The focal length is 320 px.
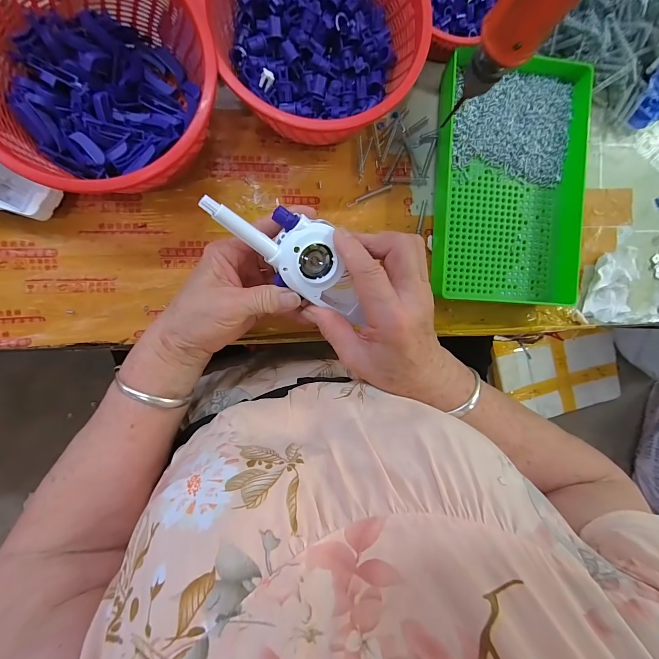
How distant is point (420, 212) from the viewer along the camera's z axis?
1.109ft

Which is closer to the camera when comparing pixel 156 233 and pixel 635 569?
pixel 635 569

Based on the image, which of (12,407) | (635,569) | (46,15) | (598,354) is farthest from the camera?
(598,354)

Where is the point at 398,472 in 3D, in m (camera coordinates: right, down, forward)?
(0.042, 0.086, 0.191)

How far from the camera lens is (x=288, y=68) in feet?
0.961

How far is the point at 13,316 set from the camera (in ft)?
0.970

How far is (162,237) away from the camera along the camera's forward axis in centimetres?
30.9

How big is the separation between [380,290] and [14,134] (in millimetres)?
316

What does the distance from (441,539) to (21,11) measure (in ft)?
1.535

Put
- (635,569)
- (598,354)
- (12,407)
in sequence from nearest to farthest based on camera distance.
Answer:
(635,569) < (12,407) < (598,354)

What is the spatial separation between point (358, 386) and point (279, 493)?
0.363 feet

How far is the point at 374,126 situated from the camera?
1.080 ft

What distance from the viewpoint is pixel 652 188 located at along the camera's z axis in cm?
36.9

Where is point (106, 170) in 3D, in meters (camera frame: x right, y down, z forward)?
(-0.193, -0.137, 0.273)

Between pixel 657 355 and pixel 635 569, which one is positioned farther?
pixel 657 355

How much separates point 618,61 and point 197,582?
0.535m

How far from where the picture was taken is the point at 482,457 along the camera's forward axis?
0.204 meters

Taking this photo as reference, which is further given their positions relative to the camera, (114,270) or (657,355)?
(657,355)

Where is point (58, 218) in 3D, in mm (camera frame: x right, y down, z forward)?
(-253, -104, 296)

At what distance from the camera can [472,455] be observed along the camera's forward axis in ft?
0.657

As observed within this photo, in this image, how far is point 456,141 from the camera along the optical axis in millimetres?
324

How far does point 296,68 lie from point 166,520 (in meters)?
0.374

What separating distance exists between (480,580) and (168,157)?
0.326 meters
